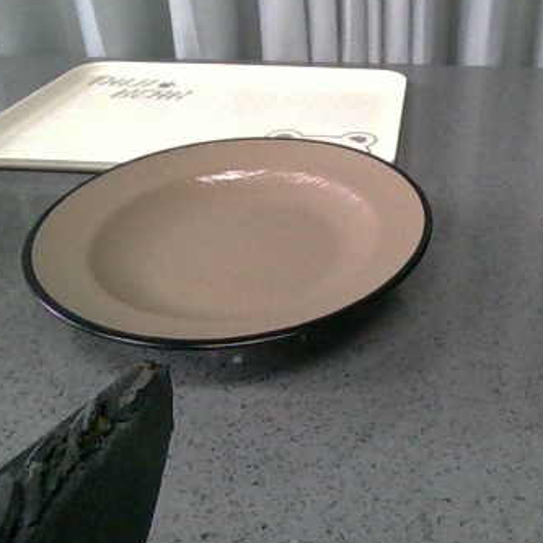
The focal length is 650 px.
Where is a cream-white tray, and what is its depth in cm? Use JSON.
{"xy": [172, 105], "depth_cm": 67.1}
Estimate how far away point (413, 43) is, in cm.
79.5
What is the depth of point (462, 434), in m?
0.30
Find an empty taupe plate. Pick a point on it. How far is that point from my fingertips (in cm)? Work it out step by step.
Where the fingertips would meet: pixel (420, 380), depth ~ 10.0 cm
Empty taupe plate: pixel (385, 186), depth ~ 41.7 cm
Forward = object depth - fingertip depth = 41.7 - 10.0 = 31.7 cm
Right of the fingertips ~ 0.2 cm
Down from the fingertips ~ -5.3 cm
Straight-line distance = sqrt(forward**2 + right**2 + down**2) = sqrt(31.7**2 + 0.2**2 + (-5.3)**2) = 32.1 cm
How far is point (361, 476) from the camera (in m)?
0.28
